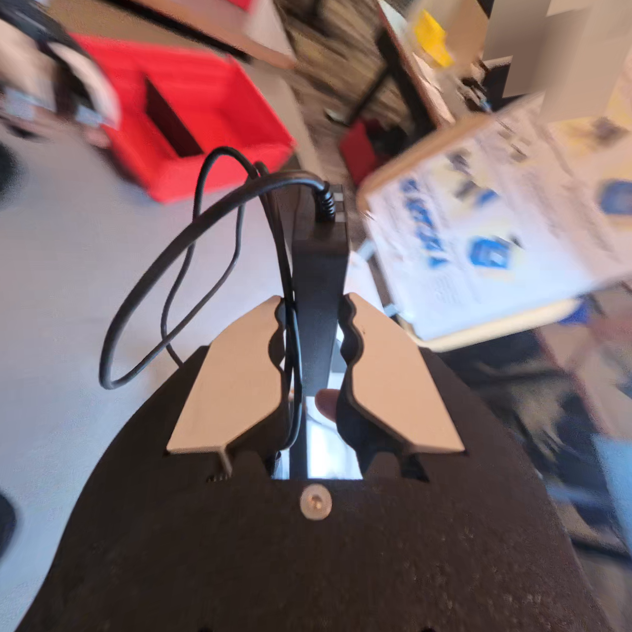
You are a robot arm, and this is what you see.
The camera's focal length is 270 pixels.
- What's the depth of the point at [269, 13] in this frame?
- I'd say 760 mm.
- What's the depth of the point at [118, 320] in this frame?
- I'd say 125 mm.
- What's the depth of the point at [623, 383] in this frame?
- I'd say 1515 mm.
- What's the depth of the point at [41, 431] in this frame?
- I'd say 294 mm.
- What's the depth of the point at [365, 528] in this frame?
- I'd say 46 mm.
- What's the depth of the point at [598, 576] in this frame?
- I'd say 2124 mm.
